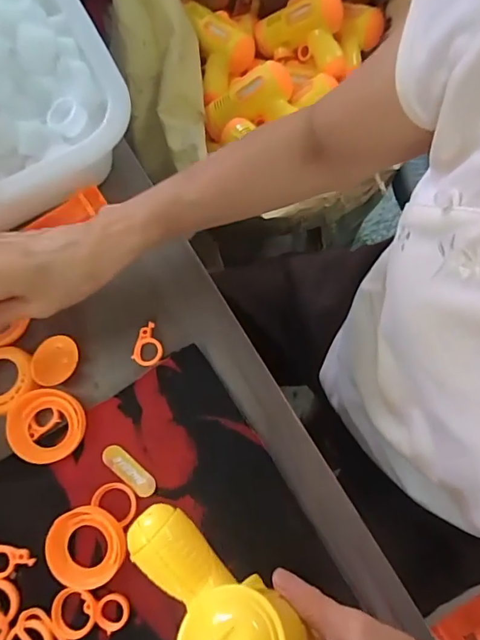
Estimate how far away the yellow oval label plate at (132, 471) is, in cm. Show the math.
Edge pixels: (105, 448), (153, 494)
True size ≈ 5.3 cm
Apparent size = √((153 − 105)² + (494 − 448)²) = 66 px
Focal length ≈ 480 px
Distance from the camera = focal length × true size ÷ apparent size = 480 × 5.3 ÷ 66 = 38.5 cm
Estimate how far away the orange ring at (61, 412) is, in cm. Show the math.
Edge pixels: (5, 426), (86, 426)
True size ≈ 6.5 cm
Apparent size = 86 − 5 = 81 px
Distance from the camera = focal length × true size ÷ apparent size = 480 × 6.5 ÷ 81 = 38.5 cm
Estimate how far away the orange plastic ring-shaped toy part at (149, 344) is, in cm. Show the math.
Edge pixels: (148, 321), (148, 367)
True size ≈ 3.9 cm
Apparent size = 367 − 321 = 46 px
Distance from the camera = focal length × true size ÷ apparent size = 480 × 3.9 ÷ 46 = 40.7 cm
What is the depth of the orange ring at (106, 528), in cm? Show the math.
Edge pixels: (86, 505), (86, 590)
True size ≈ 6.3 cm
Apparent size = 590 − 505 = 85 px
Distance from the camera = focal length × true size ÷ apparent size = 480 × 6.3 ÷ 85 = 35.6 cm
